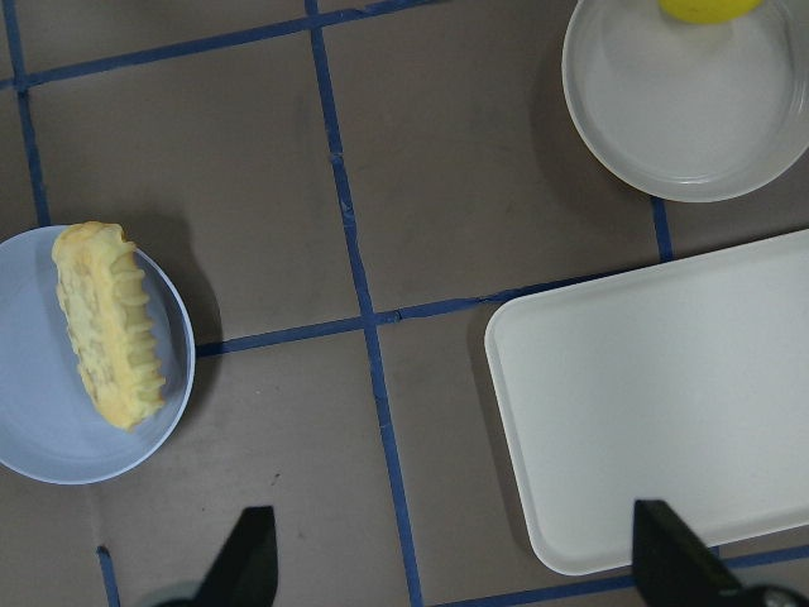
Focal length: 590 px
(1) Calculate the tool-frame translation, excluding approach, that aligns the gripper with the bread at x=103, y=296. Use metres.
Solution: It's 0.224 m to the left and 0.035 m up.
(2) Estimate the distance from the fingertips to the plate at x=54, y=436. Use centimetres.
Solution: roughly 43.6 cm
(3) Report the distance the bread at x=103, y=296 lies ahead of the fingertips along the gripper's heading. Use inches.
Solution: 10.0 in ahead.
